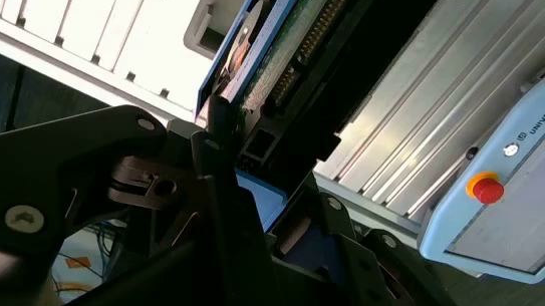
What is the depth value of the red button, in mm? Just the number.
441
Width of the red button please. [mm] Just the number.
30
